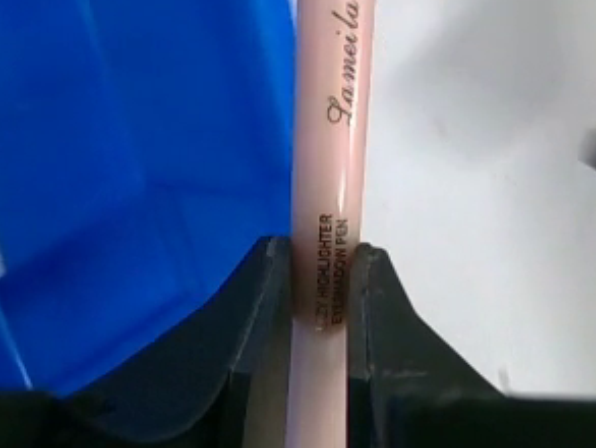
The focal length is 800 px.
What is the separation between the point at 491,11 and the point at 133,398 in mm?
390

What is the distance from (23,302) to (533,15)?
1.109 feet

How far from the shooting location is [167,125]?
252 mm

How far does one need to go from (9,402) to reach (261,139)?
0.619 feet

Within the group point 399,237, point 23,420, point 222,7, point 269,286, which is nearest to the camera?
point 23,420

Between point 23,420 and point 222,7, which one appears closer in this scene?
point 23,420

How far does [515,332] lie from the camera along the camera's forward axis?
1.624ft

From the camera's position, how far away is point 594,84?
533 mm

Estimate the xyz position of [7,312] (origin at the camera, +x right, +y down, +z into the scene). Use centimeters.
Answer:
(-8.8, 2.6, 25.0)

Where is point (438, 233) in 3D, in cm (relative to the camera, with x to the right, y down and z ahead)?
(7.4, 0.4, 41.7)

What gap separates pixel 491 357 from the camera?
0.477 m

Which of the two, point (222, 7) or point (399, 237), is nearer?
point (222, 7)

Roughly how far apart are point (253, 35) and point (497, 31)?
0.856ft

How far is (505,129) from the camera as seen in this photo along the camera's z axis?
0.453 metres

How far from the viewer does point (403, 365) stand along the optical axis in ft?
0.291

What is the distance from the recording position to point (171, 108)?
0.247 meters

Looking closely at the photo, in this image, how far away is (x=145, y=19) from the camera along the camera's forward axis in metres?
0.236

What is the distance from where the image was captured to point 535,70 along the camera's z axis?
18.50 inches

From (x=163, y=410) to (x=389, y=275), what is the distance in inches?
2.26

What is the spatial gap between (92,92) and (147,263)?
62 millimetres

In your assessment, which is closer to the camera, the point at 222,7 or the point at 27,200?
the point at 222,7

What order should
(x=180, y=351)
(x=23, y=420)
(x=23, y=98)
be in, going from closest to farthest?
(x=23, y=420) → (x=180, y=351) → (x=23, y=98)

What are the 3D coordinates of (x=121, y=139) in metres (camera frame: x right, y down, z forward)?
(-0.058, -0.028, 0.268)
